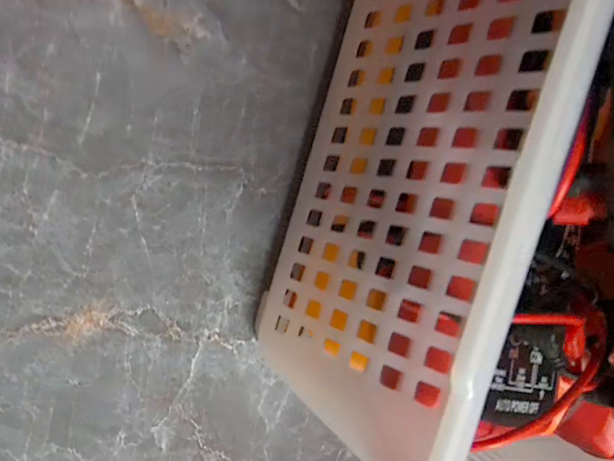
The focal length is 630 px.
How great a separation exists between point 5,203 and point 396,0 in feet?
0.53

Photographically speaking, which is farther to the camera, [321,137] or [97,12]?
[321,137]

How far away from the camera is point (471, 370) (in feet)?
0.63

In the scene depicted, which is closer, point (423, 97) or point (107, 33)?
point (107, 33)

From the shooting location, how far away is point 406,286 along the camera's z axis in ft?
0.74

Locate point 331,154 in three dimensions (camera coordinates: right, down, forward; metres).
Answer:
(0.006, -0.027, 0.270)

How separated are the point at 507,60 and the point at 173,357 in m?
0.14

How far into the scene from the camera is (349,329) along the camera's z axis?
0.784 feet

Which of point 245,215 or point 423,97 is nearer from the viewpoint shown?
point 423,97

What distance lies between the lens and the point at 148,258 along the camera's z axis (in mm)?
231

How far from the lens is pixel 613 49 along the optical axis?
0.21 metres

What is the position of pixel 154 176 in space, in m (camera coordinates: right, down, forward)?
(-0.054, -0.019, 0.227)

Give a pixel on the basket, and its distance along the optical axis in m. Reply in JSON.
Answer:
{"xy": [571, 98], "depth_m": 0.196}

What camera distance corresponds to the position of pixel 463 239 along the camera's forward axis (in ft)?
0.71

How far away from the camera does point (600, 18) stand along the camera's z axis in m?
0.20

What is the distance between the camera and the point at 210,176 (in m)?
0.25

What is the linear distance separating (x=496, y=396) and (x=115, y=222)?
137mm
